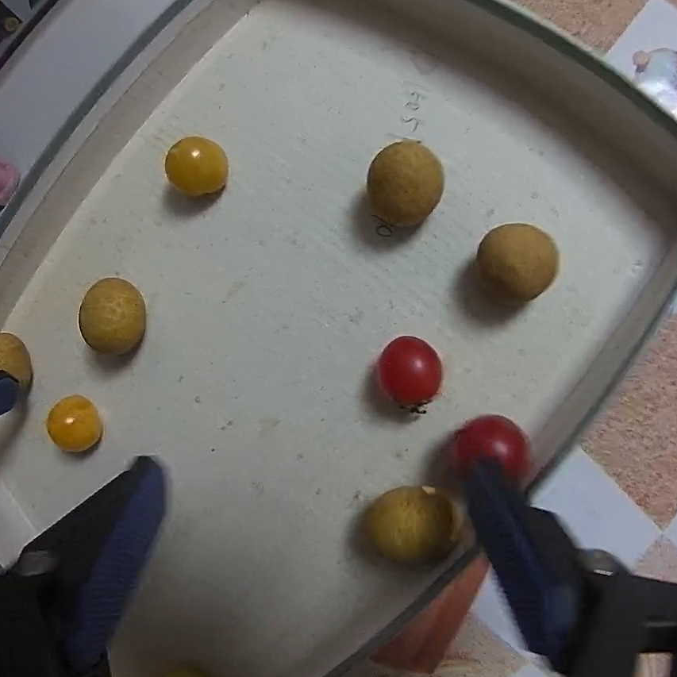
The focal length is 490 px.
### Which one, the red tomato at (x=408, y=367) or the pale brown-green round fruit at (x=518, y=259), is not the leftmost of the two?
The pale brown-green round fruit.

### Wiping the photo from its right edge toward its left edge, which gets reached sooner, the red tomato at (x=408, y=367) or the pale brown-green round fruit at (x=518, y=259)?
The pale brown-green round fruit.

